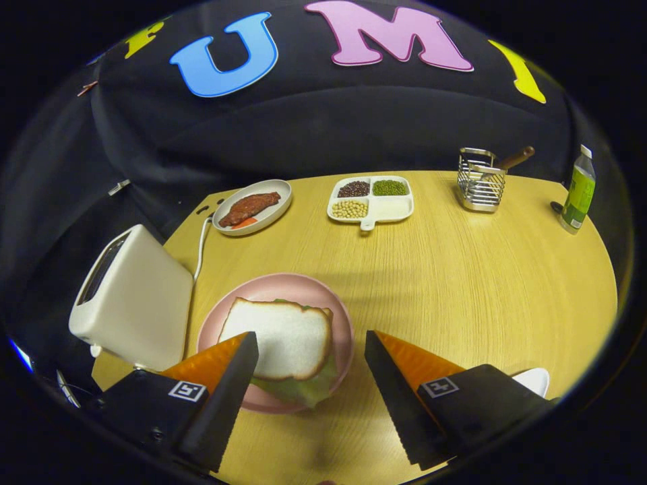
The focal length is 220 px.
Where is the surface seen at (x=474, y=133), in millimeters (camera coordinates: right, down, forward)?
(378, -317, 386)

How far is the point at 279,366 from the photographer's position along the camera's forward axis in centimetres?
18.7

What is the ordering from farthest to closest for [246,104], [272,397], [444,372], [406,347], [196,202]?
[196,202], [246,104], [272,397], [406,347], [444,372]

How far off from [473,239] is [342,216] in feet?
0.75

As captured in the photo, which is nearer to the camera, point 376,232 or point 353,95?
point 376,232

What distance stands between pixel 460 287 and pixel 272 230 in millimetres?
349

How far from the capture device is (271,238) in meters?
0.41

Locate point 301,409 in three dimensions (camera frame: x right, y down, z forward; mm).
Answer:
(-19, 189, 156)

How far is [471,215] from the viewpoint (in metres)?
0.32

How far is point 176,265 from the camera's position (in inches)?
12.05

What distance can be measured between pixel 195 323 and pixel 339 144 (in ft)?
1.78

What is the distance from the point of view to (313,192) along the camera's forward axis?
504 mm

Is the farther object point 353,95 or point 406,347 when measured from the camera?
point 353,95

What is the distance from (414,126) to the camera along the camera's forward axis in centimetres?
42.5

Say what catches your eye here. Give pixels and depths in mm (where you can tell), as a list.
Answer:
- pink plate (341, 316): 233 mm
- pale wood-grain table (455, 283): 246 mm
- wire rack (480, 180)
- green bottle (578, 190)
- leafy greens (300, 389): 171 mm
- white toaster (135, 306): 184 mm

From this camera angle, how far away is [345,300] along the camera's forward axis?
0.909 feet

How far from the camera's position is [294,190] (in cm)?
53.6

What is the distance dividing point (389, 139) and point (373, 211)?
25.8 centimetres
